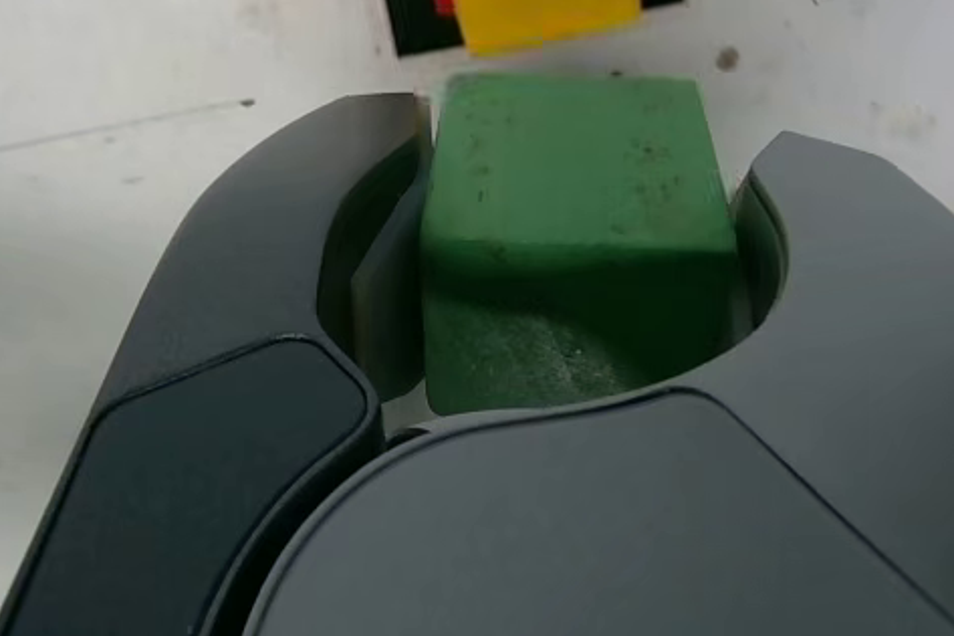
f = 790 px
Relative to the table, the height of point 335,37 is 0.000 metres.
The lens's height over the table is 0.257 metres.
